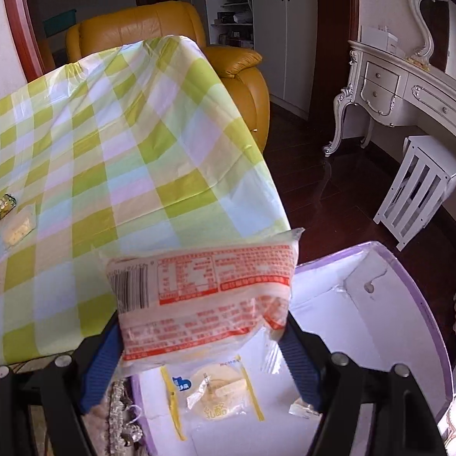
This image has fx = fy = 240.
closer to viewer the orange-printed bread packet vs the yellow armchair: the orange-printed bread packet
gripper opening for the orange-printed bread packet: 2.0 inches
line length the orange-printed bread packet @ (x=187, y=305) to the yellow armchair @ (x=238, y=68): 43.6 inches
